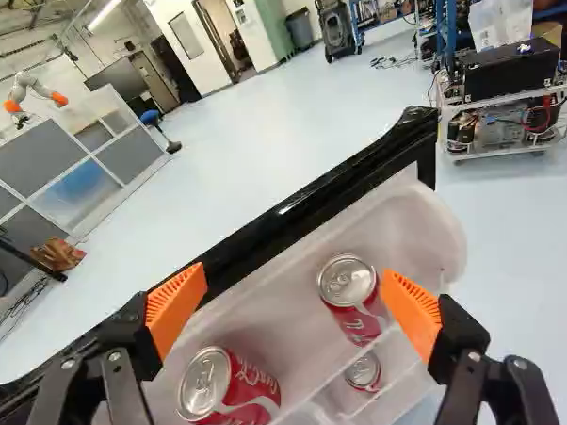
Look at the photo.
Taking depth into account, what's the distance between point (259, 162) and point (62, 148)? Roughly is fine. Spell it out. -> eight feet
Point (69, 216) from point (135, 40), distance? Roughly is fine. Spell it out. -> twenty-seven feet
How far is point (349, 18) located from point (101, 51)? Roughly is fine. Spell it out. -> twenty-six feet
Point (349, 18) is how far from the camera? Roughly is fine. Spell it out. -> twelve feet
